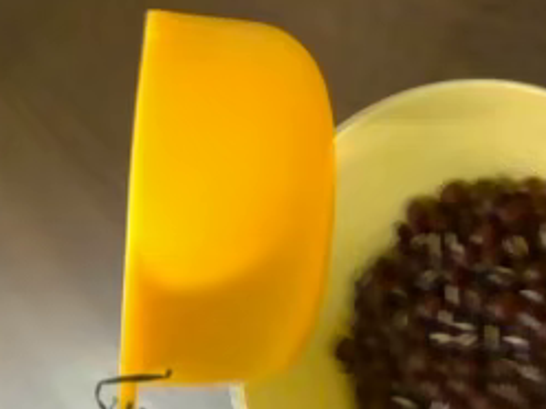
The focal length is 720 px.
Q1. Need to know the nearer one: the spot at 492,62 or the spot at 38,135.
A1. spot at 492,62

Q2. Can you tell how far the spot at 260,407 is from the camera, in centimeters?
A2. 21.0

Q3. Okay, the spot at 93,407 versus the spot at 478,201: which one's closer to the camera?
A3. spot at 478,201

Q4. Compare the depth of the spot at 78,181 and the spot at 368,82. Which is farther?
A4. spot at 78,181

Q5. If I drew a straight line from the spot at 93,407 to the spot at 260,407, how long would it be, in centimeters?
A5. 20.5

